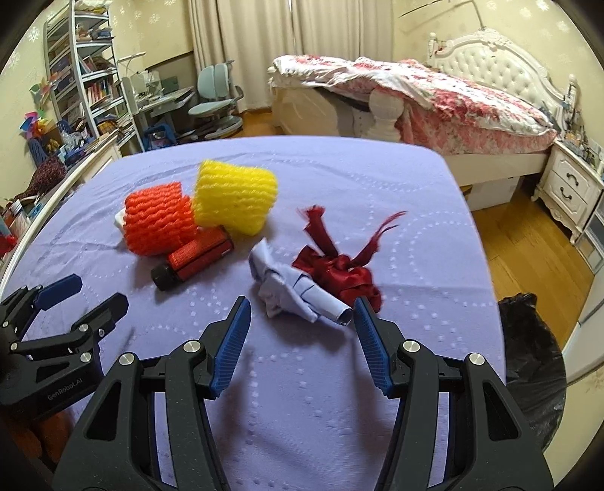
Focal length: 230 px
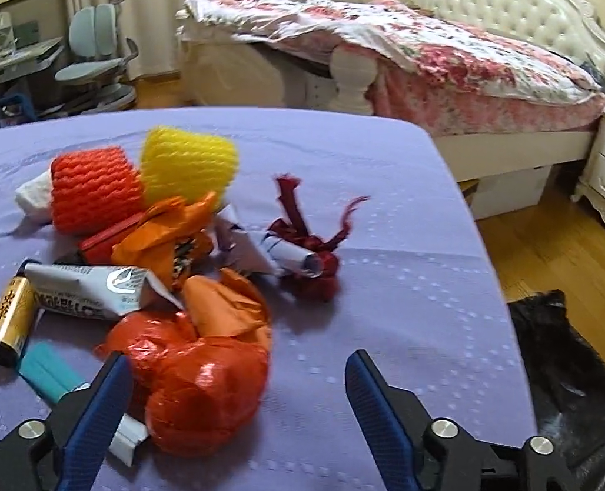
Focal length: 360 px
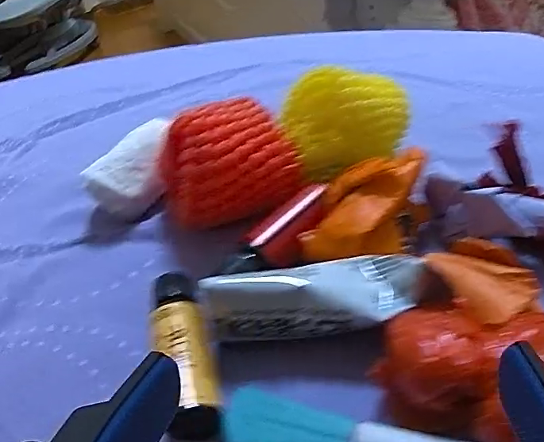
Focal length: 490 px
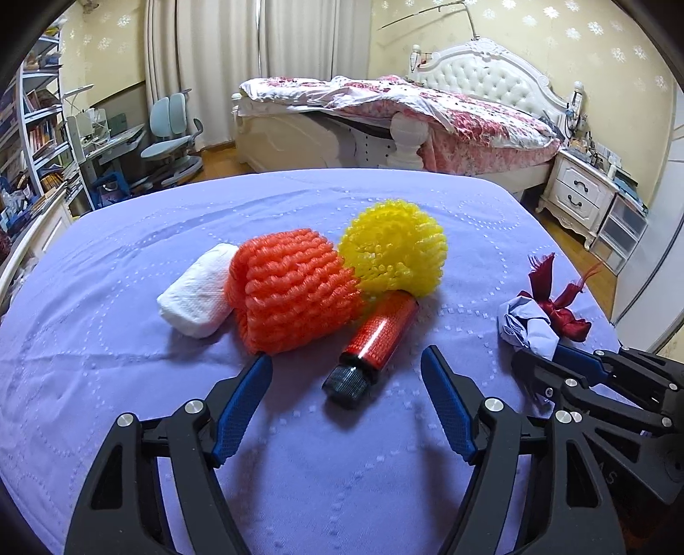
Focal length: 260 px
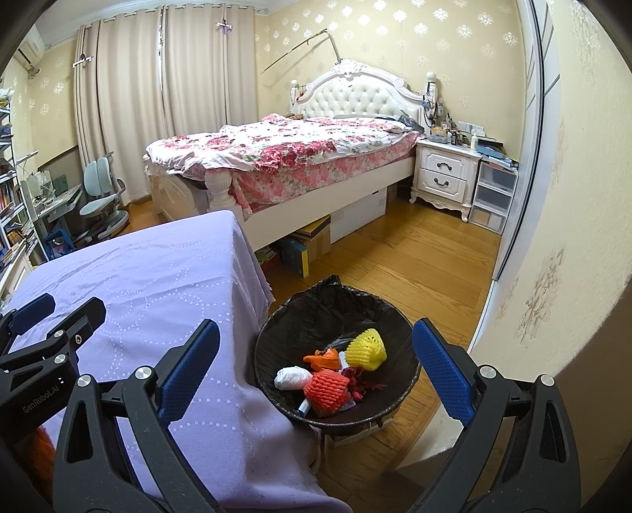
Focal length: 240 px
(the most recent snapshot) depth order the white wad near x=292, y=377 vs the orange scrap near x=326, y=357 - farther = orange scrap
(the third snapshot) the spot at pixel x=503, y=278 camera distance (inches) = 7.1
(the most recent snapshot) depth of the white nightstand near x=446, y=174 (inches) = 63.5
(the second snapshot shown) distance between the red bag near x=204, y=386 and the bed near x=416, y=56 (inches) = 31.3
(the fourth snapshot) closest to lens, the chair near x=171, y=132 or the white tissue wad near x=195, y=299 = white tissue wad
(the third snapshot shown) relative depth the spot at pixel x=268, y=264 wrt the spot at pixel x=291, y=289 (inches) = 1.3
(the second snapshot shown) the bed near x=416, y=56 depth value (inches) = 27.2
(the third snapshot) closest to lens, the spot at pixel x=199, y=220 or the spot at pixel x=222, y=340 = spot at pixel x=222, y=340
